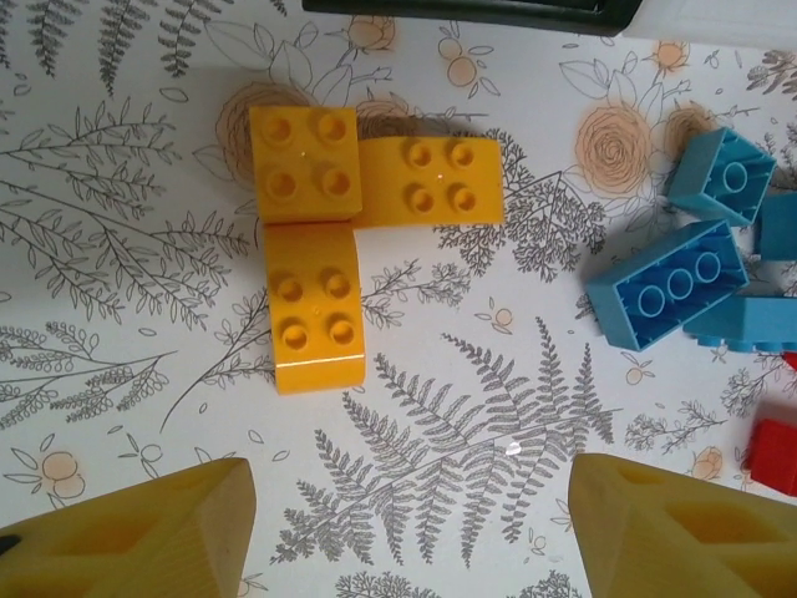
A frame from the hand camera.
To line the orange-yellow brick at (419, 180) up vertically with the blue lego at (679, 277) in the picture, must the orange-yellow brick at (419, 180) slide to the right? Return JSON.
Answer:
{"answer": "yes"}
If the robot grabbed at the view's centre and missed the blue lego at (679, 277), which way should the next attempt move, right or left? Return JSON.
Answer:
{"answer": "right"}
